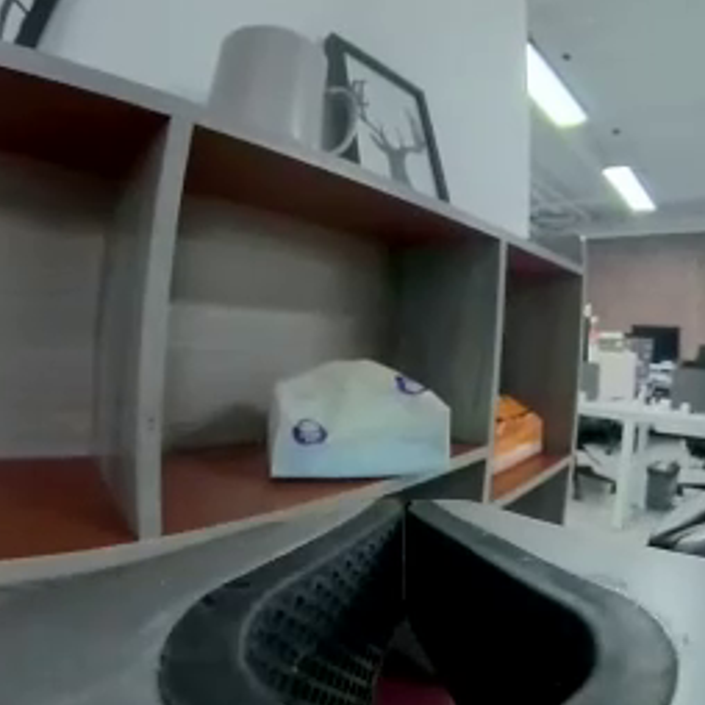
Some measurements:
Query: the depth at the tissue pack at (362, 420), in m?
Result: 0.282 m.
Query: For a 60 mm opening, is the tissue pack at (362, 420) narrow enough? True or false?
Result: False.
